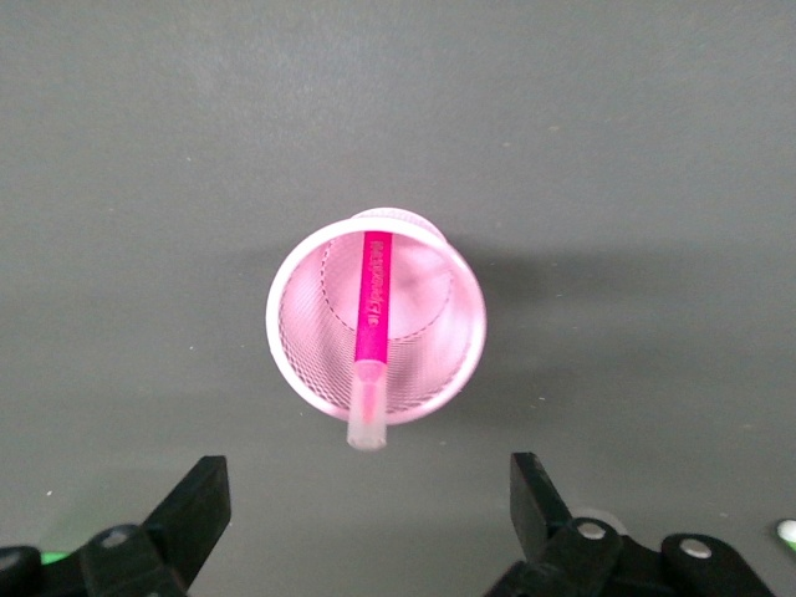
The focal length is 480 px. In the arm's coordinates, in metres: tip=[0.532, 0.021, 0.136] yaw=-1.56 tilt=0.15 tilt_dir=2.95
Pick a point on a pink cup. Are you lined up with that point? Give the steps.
Pink cup: pixel (438, 311)
Where the gripper would land: (378, 440)
Error right in the picture: about 0.028 m
Error up in the picture: about 0.027 m
Picture right, in the arm's axes = (cos(yaw), sin(yaw)) = (cos(-1.56), sin(-1.56)) = (0.011, -1.000)
Picture up, in the arm's axes = (-sin(yaw), cos(yaw)) = (1.000, 0.011)
Move = error right * picture right + error up * picture up = 0.028 * (0.011, -1.000) + 0.027 * (1.000, 0.011) = (0.027, -0.028) m
Target = tip + move = (0.532, 0.021) + (0.027, -0.028) = (0.559, -0.007) m
Distance to move = sqrt(0.027^2 + (-0.028)^2) = 0.039 m
Lined up (within 0.02 m)? 0.039 >= 0.02, so no
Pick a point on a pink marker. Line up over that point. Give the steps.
Pink marker: pixel (368, 388)
Where the gripper would land: (378, 440)
Error right in the picture: about -0.005 m
Error up in the picture: about 0.017 m
Picture right, in the arm's axes = (cos(yaw), sin(yaw)) = (cos(-1.56), sin(-1.56)) = (0.011, -1.000)
Picture up, in the arm's axes = (-sin(yaw), cos(yaw)) = (1.000, 0.011)
Move = error right * picture right + error up * picture up = -0.005 * (0.011, -1.000) + 0.017 * (1.000, 0.011) = (0.017, 0.005) m
Target = tip + move = (0.532, 0.021) + (0.017, 0.005) = (0.549, 0.026) m
Distance to move = sqrt(0.017^2 + 0.005^2) = 0.018 m
Already lined up (within 0.02 m)? 0.018 < 0.02, so yes
